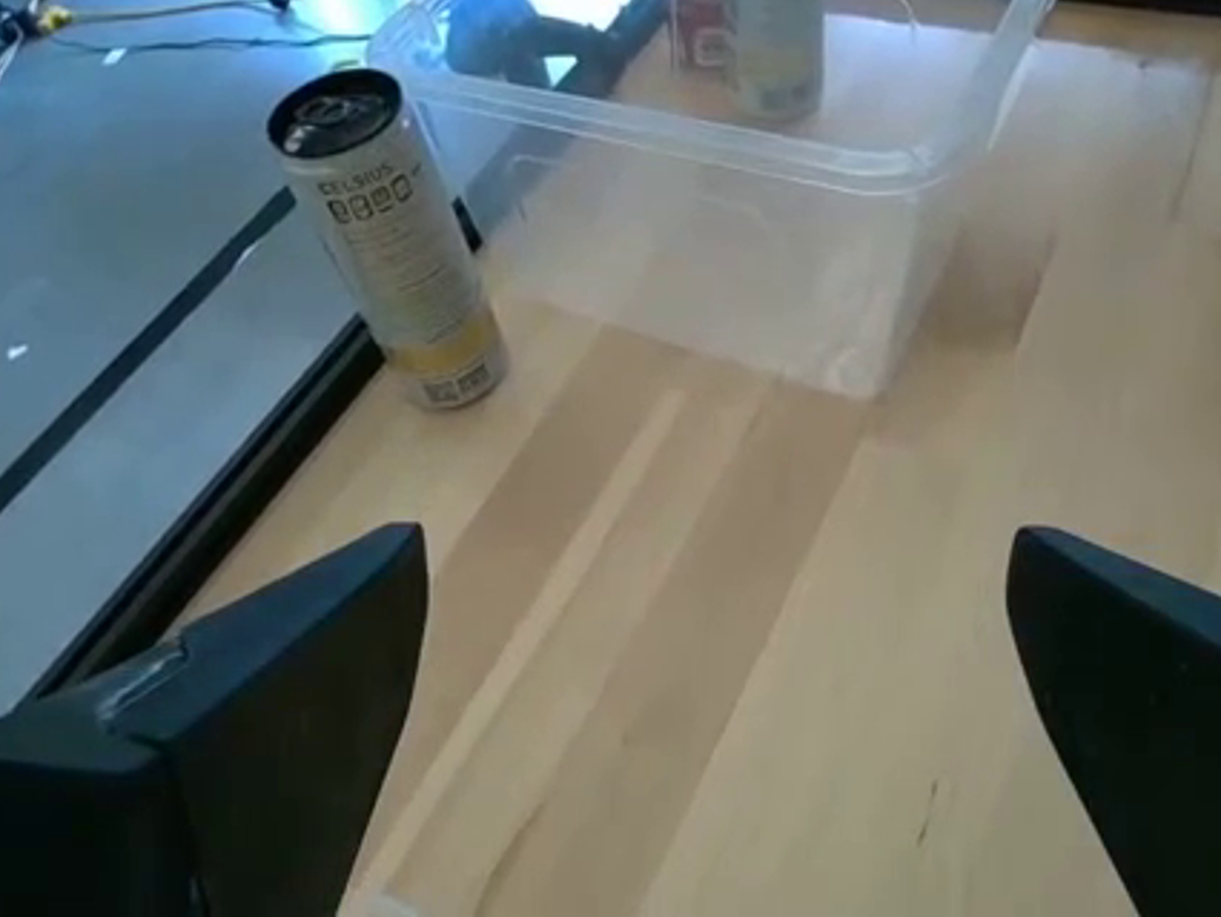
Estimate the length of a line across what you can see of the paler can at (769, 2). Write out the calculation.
Real size ~ 5.1 cm
Endpoints: (727, 4), (824, 0)
Apparent size = sqrt((824 - 727)**2 + (4 - 0)**2) = 97 px
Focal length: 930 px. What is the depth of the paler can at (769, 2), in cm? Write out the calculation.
Depth = focal length * real size / apparent size = 930 * 5.1 / 97 = 48.9 cm
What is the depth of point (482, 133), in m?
0.395
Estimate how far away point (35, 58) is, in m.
2.730
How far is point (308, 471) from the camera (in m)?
0.451
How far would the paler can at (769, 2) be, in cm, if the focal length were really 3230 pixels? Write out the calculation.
Depth = focal length * real size / apparent size = 3230 * 5.1 / 97 = 169.8 cm
